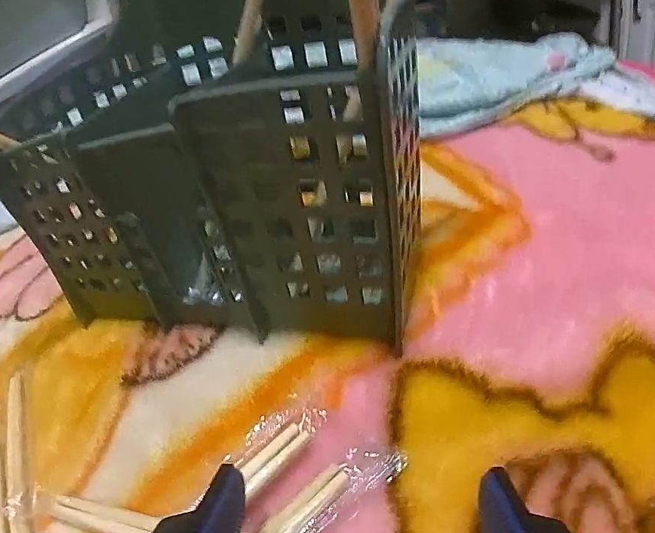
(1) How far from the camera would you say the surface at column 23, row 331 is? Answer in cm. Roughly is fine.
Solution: 24 cm
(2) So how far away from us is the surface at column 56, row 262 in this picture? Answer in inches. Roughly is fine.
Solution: 8 in
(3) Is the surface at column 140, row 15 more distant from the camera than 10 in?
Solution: No
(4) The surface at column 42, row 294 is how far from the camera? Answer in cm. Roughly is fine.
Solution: 26 cm
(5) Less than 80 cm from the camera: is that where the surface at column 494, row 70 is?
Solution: Yes
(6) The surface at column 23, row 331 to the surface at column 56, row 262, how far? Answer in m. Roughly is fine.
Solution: 0.07 m
